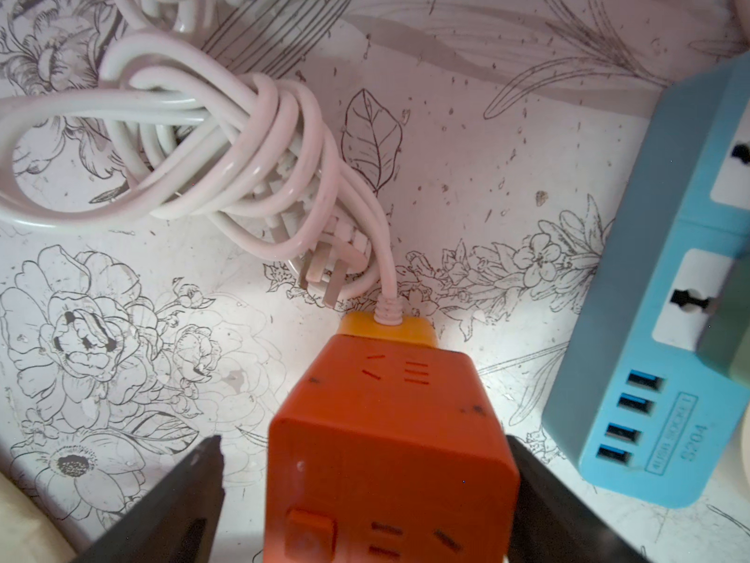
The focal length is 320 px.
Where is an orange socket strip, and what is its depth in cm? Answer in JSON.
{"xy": [394, 479], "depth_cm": 7.3}
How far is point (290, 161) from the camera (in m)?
0.124
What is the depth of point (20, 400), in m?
0.200
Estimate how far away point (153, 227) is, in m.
0.171
